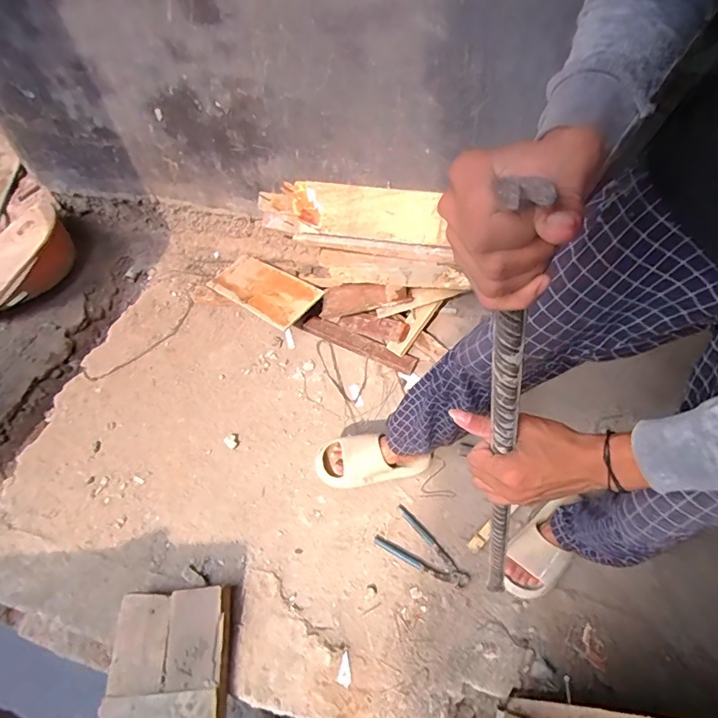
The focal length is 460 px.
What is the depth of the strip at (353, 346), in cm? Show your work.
Edges: (303, 321), (414, 369)
Actual size ≈ 37.5 cm
Apparent size = √((414 - 303)² + (369 - 321)²) = 121 px
Distance from the camera = focal length × actual size / apparent size = 460 × 37.5 / 121 = 142.6 cm
